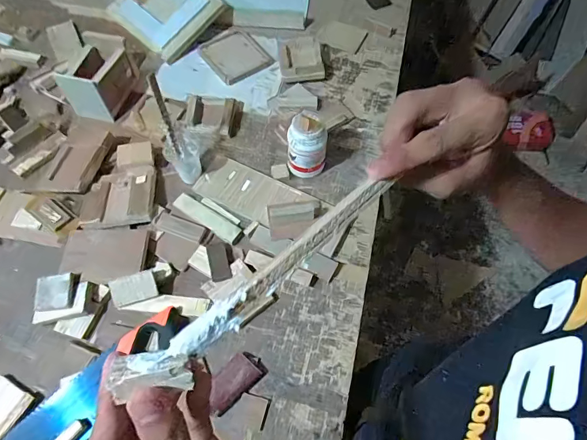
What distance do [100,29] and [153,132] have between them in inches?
16.98

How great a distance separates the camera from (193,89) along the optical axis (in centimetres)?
98.7

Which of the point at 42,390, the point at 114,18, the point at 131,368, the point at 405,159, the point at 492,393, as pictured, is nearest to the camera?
the point at 131,368

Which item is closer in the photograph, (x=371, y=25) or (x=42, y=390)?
(x=42, y=390)

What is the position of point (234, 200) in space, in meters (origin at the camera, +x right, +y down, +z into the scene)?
(-0.123, -0.040, 0.798)

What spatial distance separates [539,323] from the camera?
284 millimetres

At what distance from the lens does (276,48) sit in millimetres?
1046

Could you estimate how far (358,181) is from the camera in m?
0.848

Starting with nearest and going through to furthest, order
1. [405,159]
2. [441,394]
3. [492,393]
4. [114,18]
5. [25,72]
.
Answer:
[405,159] → [492,393] → [441,394] → [25,72] → [114,18]

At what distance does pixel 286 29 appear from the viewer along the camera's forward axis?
3.546 ft

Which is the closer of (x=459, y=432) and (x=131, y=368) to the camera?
(x=131, y=368)

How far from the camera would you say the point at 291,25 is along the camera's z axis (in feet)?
3.583

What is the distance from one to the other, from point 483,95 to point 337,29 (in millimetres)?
906

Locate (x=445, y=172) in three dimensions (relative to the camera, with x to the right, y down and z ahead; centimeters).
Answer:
(10.9, -3.4, 27.6)

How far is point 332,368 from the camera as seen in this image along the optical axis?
0.662m

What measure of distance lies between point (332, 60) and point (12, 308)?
911 millimetres

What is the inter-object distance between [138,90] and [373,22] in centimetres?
65.7

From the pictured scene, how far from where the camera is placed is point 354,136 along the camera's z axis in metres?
0.894

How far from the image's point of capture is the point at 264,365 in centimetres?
65.9

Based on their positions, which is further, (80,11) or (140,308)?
(80,11)

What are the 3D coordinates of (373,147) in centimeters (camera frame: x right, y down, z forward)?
(18.4, -16.7, 88.3)

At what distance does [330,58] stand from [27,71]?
0.797 metres

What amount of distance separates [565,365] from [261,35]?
1063 mm
